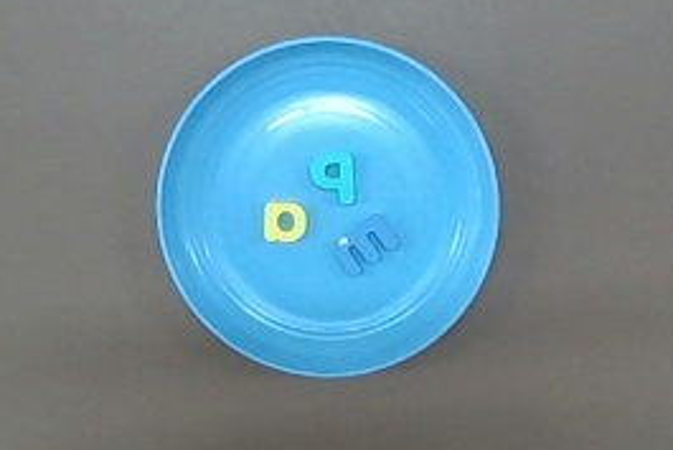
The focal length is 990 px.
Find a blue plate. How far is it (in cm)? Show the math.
Location: (326, 176)
Edges: (158, 207), (499, 207)
Size in pixels = 499 - 158 = 341 px
True size ~ 19.7 cm
Depth = focal length * true size / size in pixels = 990 * 19.7 / 341 = 57.2 cm
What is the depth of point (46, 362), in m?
0.61
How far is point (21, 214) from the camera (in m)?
0.60
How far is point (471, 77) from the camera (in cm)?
58.5
